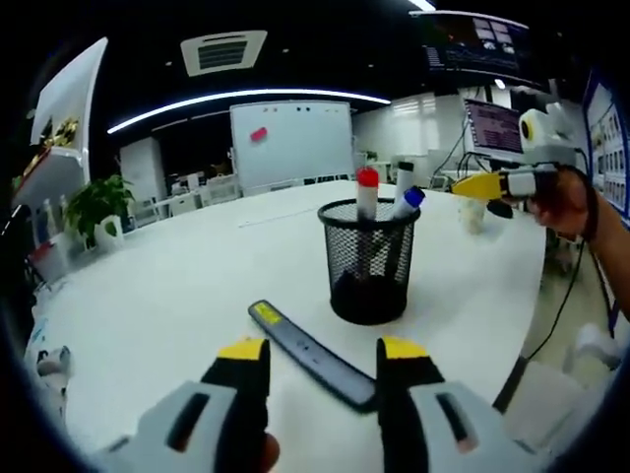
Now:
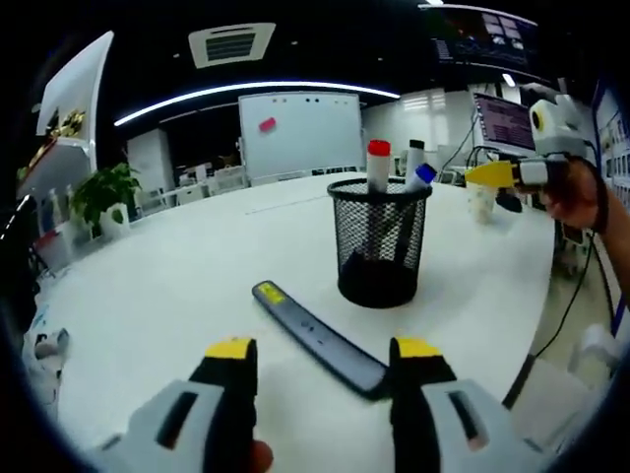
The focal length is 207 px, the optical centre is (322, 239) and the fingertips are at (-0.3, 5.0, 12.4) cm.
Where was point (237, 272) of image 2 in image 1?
[233, 289]
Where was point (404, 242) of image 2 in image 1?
[393, 261]
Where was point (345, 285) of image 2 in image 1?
[337, 303]
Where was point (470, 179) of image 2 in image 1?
[459, 192]
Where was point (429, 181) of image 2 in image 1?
[417, 204]
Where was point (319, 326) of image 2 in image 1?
[314, 346]
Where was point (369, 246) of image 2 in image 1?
[359, 266]
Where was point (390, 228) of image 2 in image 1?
[379, 248]
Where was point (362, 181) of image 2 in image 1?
[352, 202]
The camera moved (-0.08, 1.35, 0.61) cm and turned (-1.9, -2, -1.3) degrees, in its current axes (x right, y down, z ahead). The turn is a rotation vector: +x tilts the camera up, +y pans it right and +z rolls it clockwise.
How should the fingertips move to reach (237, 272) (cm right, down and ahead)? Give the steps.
Match in image 1: (233, 289)
Lens distortion: small
With the camera's turn undone = (233, 289) rotated by (1.9, 2, 1.3) degrees = (241, 279)
Shift in y = 279 - 272 = 7 px, too small to triangulate
Depth by eye: about 24.7 cm
Right of the camera: about -10.8 cm
Down from the camera: about 4.2 cm
Offset = (right, down, depth) - fingertips = (-10.8, 4.2, 24.7) - (-0.3, 5.0, 12.4) = (-10.5, -0.8, 12.3) cm
Would closing now pinch that exact spot? no
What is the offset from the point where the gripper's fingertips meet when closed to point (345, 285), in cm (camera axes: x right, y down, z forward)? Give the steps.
Match in image 1: (337, 303)
Lens distortion: too large to triangulate
Depth by eye: about 18.1 cm
Right of the camera = (x - centre x) * depth / focal length = (345 - 322) * 18.1 / 207 = 2.0 cm
Down from the camera = (y - centre y) * depth / focal length = (285 - 239) * 18.1 / 207 = 4.0 cm
Offset = (right, down, depth) - fingertips = (2.0, 4.0, 18.1) - (-0.3, 5.0, 12.4) = (2.3, -1.0, 5.7) cm
Would closing now pinch that exact spot? no
